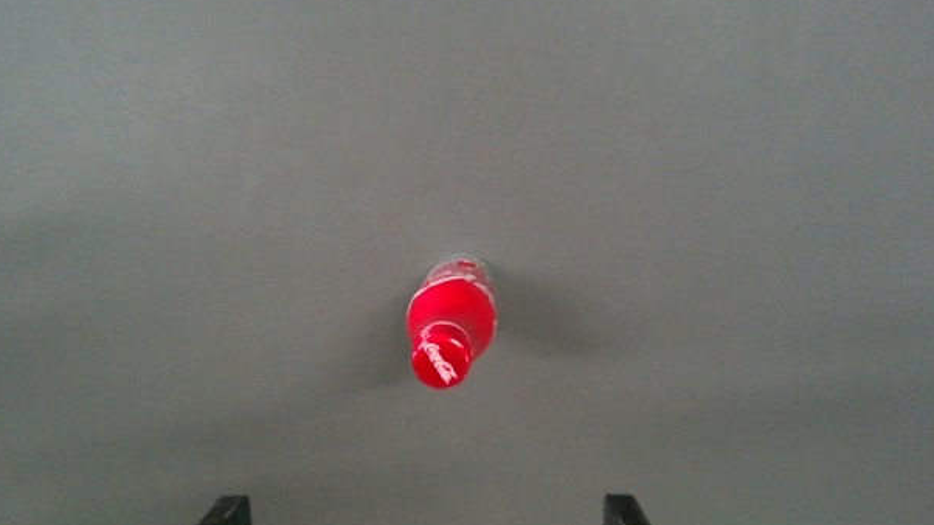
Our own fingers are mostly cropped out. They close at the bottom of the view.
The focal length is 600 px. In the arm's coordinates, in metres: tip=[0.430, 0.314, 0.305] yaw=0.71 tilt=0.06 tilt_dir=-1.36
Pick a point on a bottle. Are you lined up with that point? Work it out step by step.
Bottle: pixel (453, 308)
Where the gripper would land: (447, 361)
Offset right in the image ≈ 0.001 m
Offset up in the image ≈ 0.019 m
Image right, in the arm's axes = (cos(yaw), sin(yaw)) = (cos(0.71), sin(0.71)) = (0.758, 0.652)
Image up, in the arm's axes = (-sin(yaw), cos(yaw)) = (-0.652, 0.758)
Move = offset right · image right + offset up · image up = 0.001 · (0.758, 0.652) + 0.019 · (-0.652, 0.758) = (-0.012, 0.015) m
Target = tip + move = (0.430, 0.314) + (-0.012, 0.015) = (0.418, 0.329) m
Length of the move = √((-0.012)² + 0.015²) = 0.019 m
Lined up (within 0.02 m)? 0.019 < 0.02, so yes
